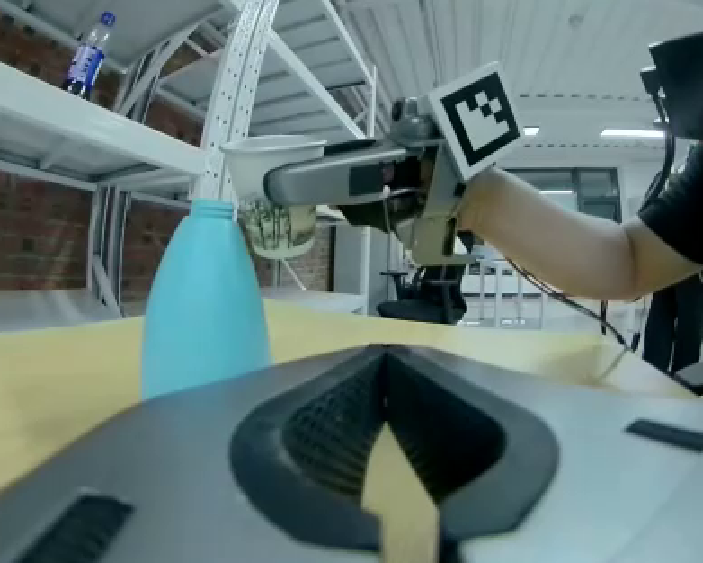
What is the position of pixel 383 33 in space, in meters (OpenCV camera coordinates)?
(0.237, -2.244, 1.805)

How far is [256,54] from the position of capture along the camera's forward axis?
521 millimetres

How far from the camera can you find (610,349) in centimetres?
25.9

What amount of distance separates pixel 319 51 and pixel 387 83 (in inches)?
82.85

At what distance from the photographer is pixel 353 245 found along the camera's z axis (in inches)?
92.10

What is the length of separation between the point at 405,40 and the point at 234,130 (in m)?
2.465

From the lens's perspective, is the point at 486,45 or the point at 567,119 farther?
the point at 567,119

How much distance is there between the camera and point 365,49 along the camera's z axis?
206.3cm

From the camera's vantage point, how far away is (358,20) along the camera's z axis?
166.8 cm

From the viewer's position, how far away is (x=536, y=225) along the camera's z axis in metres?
0.214

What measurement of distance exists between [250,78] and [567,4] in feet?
8.588

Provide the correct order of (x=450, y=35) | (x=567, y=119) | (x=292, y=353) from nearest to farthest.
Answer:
(x=292, y=353)
(x=450, y=35)
(x=567, y=119)

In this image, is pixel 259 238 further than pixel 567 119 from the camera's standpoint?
No

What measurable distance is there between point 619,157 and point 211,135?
246.73 inches

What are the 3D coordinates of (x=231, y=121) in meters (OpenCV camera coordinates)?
(-0.285, -0.344, 0.524)

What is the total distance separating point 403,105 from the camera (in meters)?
0.192

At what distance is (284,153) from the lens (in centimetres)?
16.5

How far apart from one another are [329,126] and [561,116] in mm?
3732

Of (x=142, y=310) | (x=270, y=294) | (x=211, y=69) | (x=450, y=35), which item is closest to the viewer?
(x=211, y=69)

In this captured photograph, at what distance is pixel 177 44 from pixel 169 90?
12.50 inches

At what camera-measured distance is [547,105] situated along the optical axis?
7.877ft

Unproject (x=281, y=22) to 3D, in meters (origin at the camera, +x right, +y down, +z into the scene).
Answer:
(-0.360, -1.110, 0.850)
